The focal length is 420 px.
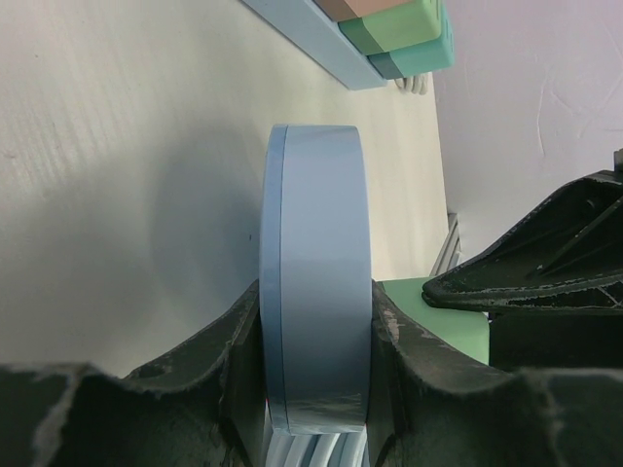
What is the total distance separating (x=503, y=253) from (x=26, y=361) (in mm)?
158

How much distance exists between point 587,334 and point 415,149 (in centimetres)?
34.4

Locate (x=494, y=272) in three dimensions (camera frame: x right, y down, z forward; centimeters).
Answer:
(6.7, 1.5, 15.3)

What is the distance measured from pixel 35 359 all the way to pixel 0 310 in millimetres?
15

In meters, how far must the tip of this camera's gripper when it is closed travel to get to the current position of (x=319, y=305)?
0.046

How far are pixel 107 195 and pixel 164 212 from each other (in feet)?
0.074

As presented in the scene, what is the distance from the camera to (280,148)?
0.119 meters

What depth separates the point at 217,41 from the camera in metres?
0.174

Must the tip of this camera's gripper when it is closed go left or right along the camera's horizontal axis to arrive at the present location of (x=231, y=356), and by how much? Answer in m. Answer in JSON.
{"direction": "left", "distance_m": 0.017}

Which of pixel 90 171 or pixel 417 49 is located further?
pixel 417 49

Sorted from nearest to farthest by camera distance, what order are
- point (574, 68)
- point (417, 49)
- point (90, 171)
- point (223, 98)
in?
point (90, 171)
point (223, 98)
point (417, 49)
point (574, 68)

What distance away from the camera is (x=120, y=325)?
128 millimetres

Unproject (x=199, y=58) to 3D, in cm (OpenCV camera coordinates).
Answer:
(-4.3, -6.8, 16.4)

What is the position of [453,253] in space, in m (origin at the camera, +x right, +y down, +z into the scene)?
(0.223, 0.031, 0.657)

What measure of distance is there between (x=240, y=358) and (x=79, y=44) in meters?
0.100

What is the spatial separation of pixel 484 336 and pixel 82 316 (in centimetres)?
12.6

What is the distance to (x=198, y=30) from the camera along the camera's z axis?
0.164 m

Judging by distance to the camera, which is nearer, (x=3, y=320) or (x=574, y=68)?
(x=3, y=320)

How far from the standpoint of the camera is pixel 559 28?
55.3 centimetres

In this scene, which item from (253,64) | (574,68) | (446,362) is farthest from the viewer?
(574,68)

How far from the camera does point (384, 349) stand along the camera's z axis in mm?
90

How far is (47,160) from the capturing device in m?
0.111

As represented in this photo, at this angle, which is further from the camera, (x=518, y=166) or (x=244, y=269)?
(x=518, y=166)

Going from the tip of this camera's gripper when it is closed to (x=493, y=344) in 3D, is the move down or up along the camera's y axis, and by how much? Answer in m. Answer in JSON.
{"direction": "down", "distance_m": 0.023}

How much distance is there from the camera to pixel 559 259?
14.5 cm

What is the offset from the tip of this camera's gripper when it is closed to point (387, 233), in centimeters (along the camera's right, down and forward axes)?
(6.6, -1.9, 21.9)

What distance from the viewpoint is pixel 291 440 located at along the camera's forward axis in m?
0.202
